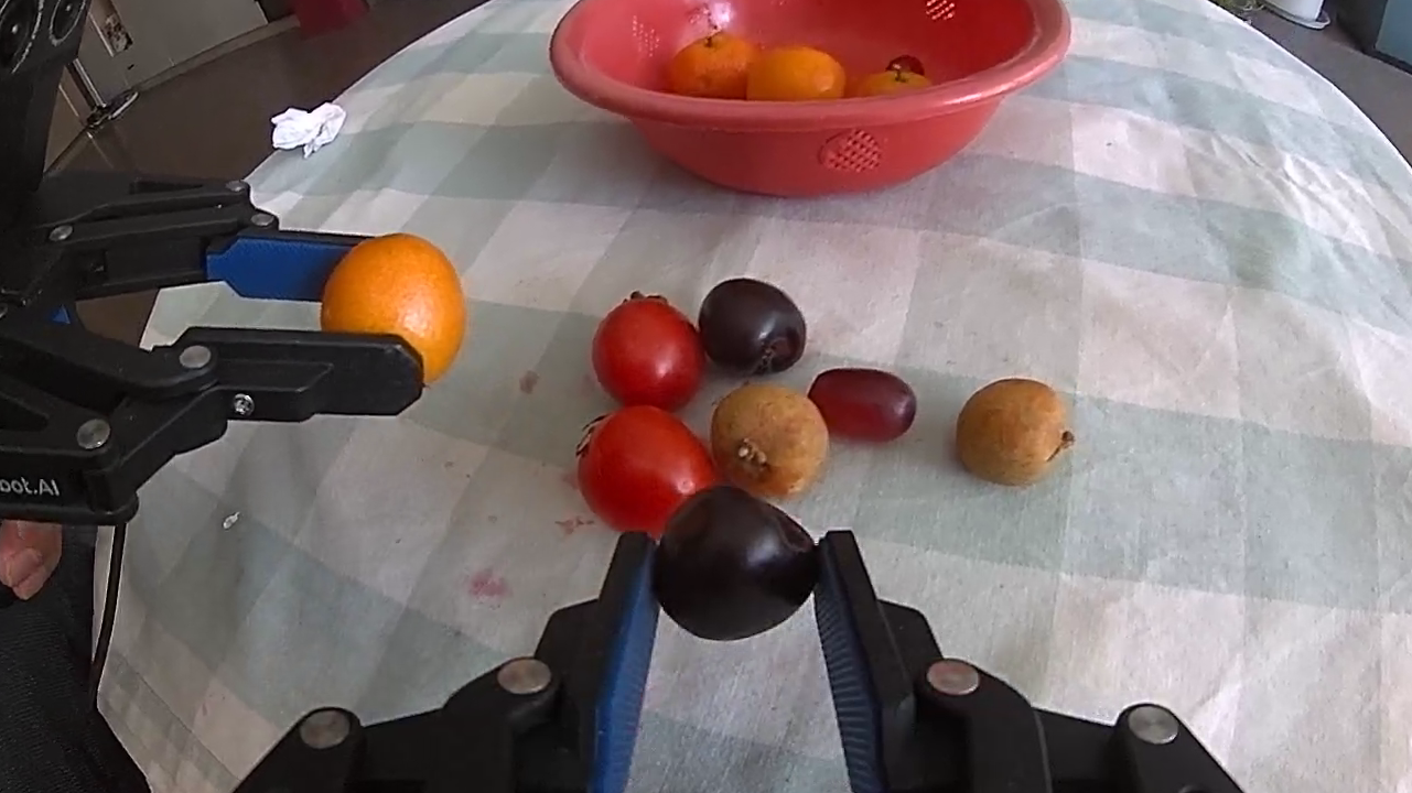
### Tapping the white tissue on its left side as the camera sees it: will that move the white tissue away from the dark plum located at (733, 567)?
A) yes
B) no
B

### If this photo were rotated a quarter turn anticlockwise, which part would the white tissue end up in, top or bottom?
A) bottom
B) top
A

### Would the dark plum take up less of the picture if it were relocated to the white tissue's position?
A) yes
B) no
A

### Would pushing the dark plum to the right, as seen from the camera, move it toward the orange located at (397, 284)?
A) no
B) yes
A

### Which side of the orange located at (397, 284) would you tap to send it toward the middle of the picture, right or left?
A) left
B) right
A

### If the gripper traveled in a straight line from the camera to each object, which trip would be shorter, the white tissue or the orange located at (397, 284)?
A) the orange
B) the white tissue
A

